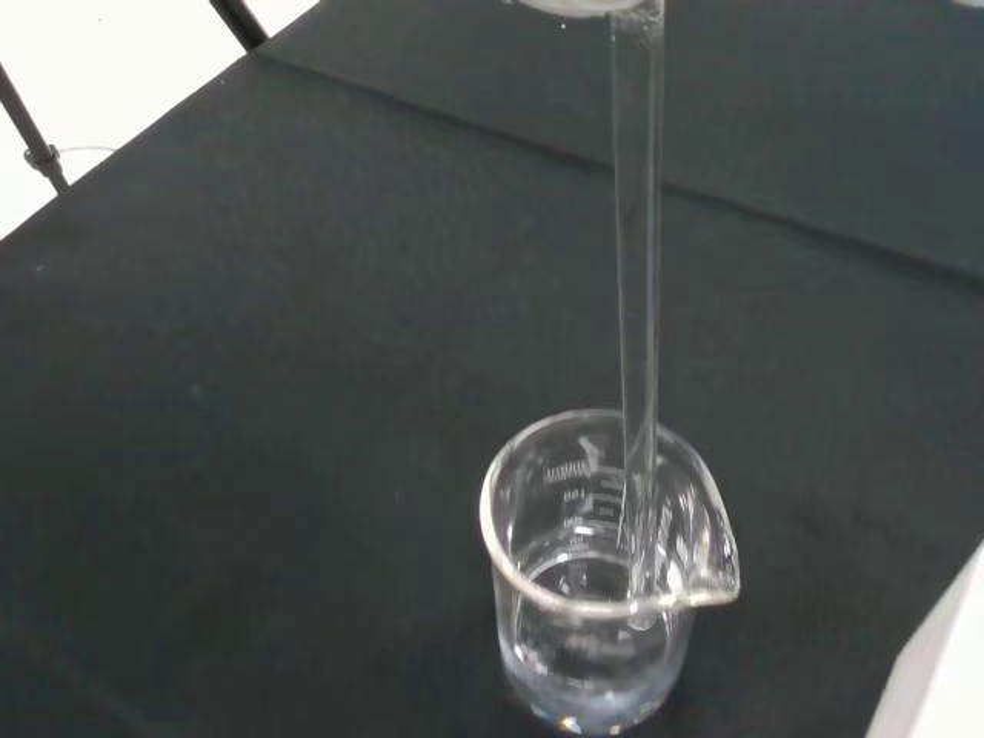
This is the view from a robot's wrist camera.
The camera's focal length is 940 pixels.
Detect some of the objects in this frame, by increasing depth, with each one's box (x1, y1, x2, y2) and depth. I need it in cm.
- white box: [867, 544, 984, 738]; 24.7 cm
- clear glass beaker: [480, 411, 740, 735]; 26.7 cm
- black metal stand: [0, 65, 69, 194]; 104.4 cm

